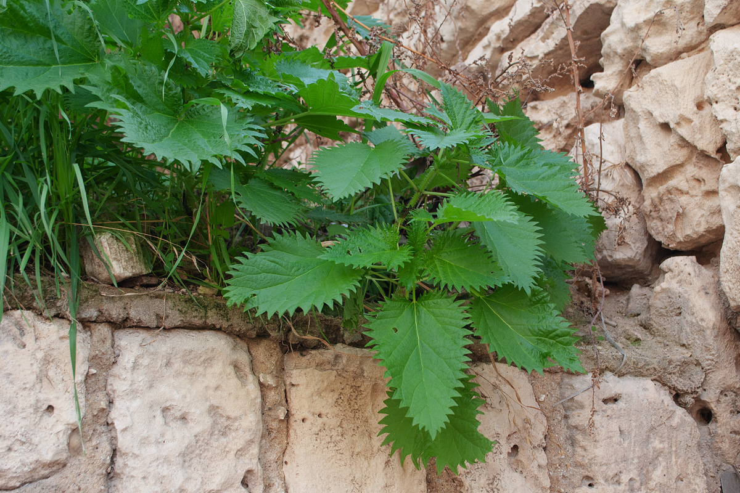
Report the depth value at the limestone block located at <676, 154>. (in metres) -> 0.755
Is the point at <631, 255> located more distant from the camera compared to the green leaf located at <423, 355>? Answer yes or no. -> Yes
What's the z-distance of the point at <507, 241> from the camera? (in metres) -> 0.574
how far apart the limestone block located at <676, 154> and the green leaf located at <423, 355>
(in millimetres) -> 473
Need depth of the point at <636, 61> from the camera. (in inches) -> 32.3
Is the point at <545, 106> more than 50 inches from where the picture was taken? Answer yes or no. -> No
